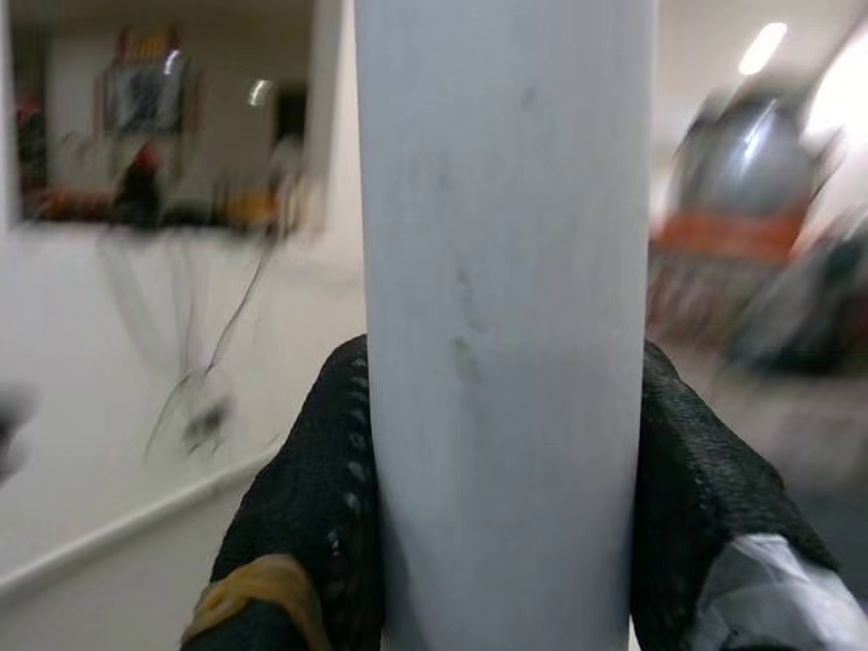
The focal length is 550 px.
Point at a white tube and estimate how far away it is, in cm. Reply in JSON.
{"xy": [505, 109], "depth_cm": 5.6}
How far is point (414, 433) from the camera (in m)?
0.062
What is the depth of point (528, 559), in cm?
6.2
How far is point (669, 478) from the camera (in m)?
0.063
